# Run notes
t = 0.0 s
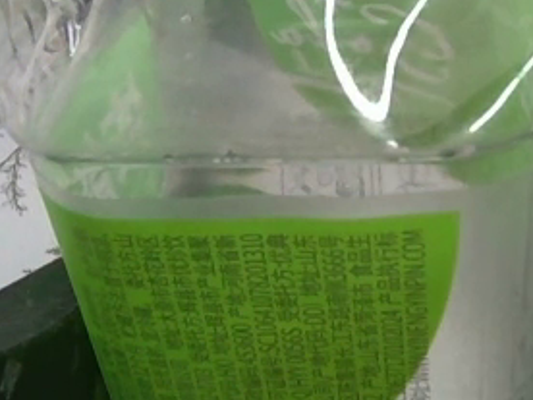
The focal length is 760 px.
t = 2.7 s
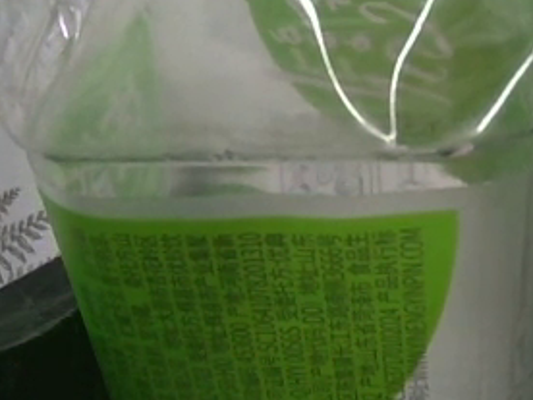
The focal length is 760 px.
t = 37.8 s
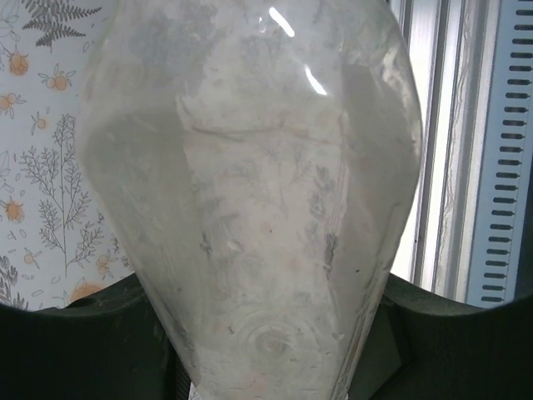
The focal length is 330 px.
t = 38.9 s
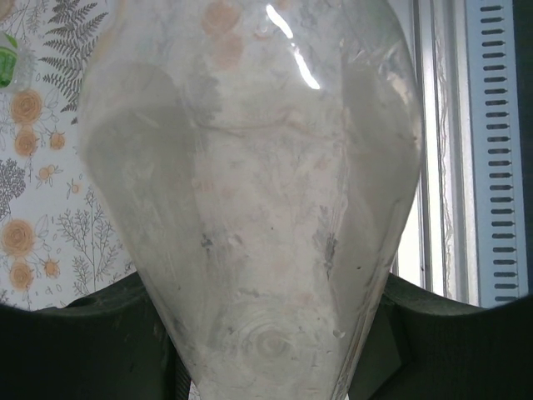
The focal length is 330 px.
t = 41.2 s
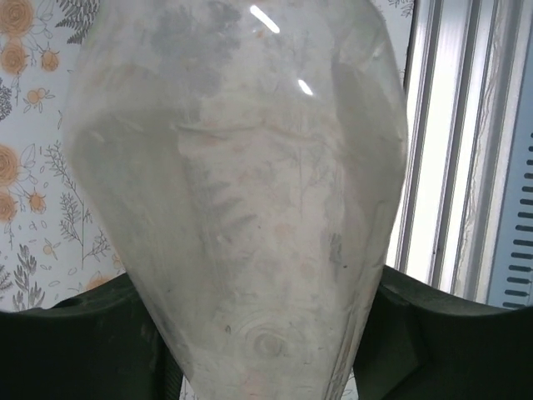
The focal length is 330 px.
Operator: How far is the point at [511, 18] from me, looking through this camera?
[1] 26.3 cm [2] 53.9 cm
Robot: [1]
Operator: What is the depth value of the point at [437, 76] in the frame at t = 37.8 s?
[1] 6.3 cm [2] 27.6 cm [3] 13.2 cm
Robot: [2]
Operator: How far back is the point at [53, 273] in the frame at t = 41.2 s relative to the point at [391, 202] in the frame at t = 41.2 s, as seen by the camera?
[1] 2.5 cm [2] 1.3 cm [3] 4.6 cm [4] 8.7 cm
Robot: [3]
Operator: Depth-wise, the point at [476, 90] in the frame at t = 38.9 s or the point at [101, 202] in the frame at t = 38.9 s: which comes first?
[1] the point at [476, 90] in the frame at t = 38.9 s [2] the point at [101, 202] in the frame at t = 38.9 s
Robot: [1]
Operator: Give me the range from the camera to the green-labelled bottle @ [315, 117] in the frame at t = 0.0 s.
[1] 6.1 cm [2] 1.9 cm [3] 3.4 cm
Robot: [1]
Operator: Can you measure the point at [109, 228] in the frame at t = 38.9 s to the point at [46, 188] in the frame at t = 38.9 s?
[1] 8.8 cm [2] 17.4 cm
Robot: [1]
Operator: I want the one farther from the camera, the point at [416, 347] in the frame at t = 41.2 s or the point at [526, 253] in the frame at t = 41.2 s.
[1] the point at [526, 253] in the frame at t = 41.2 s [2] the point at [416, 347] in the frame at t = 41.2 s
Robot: [1]
